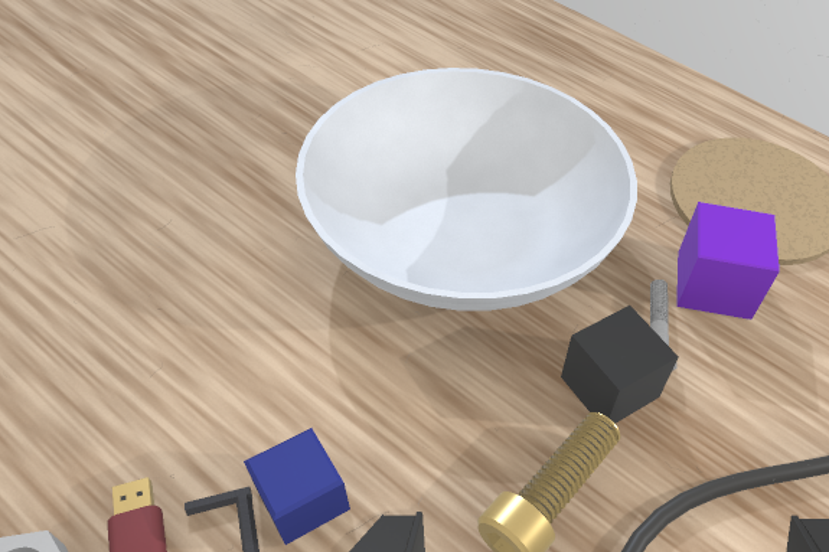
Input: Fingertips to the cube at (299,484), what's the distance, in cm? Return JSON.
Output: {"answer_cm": 15.6}
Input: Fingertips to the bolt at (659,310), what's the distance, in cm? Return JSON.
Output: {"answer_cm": 21.8}
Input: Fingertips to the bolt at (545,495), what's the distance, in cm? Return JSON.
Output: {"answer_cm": 14.4}
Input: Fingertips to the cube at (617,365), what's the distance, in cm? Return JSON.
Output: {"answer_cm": 16.7}
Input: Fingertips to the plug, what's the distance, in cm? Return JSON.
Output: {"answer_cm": 19.4}
